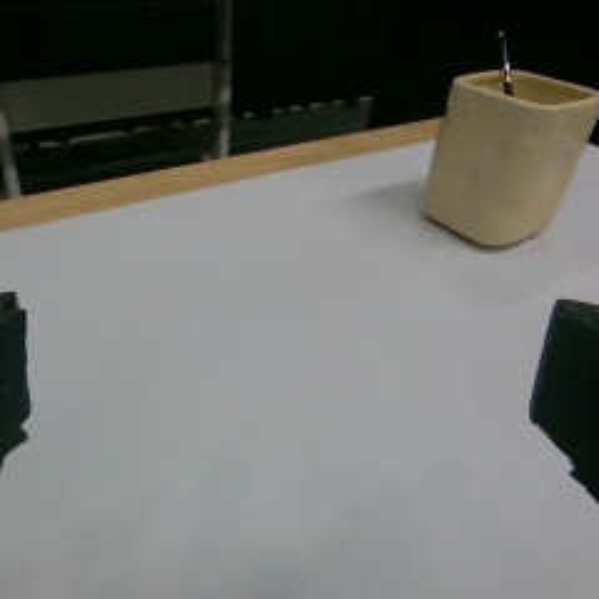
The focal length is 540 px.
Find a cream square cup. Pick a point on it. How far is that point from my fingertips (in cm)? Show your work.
Where the fingertips would meet: pixel (276, 335), depth ≈ 11.4 cm
Cream square cup: pixel (515, 138), depth ≈ 36.4 cm
Forward = object depth - fingertip depth = 36.4 - 11.4 = 25.0 cm
Right of the fingertips ≈ 18.3 cm
Down from the fingertips ≈ -11.7 cm
Total distance = √(forward² + right² + down²) = √(25.0² + 18.3² + (-11.7)²) = 33.1 cm
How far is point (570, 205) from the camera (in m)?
0.489
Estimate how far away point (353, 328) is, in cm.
33.3
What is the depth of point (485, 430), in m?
0.271
